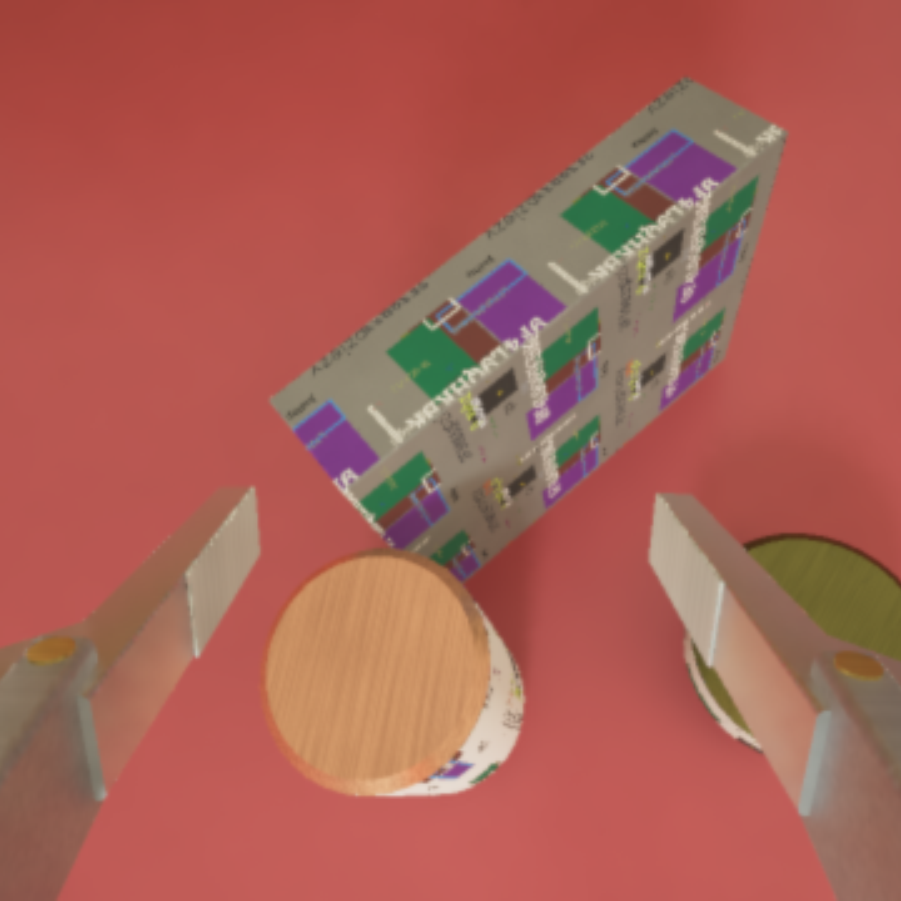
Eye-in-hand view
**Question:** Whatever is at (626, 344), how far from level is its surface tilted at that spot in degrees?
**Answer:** 90 deg

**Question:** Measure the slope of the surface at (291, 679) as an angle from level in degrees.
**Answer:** 0 deg

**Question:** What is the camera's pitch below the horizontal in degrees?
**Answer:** 62 deg

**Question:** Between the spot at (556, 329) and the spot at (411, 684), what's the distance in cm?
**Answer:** 11.8 centimetres

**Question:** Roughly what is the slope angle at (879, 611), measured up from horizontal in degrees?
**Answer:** 0 deg

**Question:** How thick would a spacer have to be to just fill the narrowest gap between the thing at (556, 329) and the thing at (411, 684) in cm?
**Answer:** 0.6 centimetres

